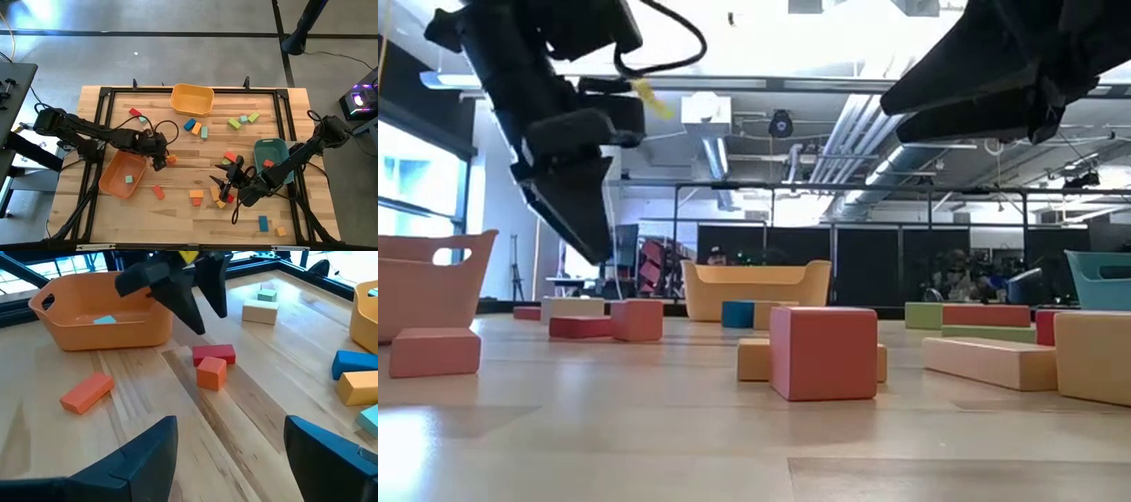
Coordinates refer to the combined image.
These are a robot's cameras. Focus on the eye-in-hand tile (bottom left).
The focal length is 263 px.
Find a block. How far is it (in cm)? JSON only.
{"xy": [214, 354], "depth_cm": 36.8}
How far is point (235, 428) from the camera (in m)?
0.29
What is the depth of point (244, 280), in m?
0.64
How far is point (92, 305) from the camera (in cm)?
48.6
